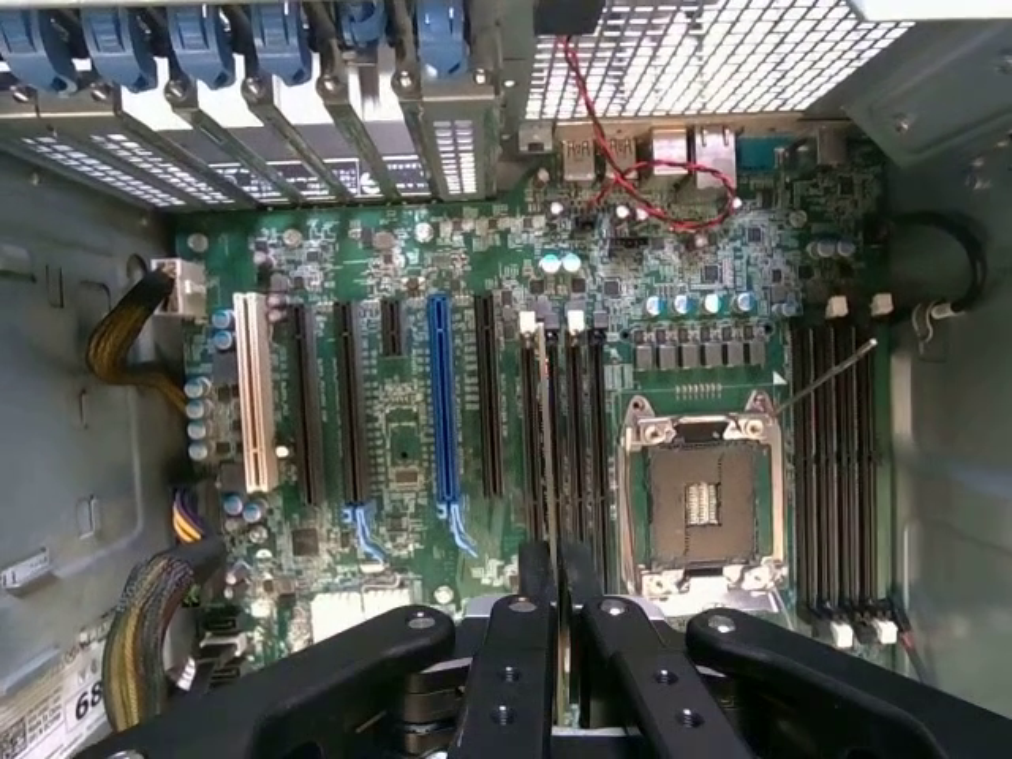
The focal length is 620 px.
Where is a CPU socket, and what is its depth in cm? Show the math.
Position in the image: (704, 508)
Edges: (619, 500), (785, 500)
Apparent span = 785 - 619 = 166 px
Physical span ≈ 7.9 cm
Depth = focal length · physical span / apparent span = 620 · 7.9 / 166 = 29.5 cm
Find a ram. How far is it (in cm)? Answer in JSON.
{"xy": [551, 457], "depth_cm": 28.3}
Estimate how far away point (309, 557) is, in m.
0.287
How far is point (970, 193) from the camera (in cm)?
23.6
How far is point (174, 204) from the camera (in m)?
0.263
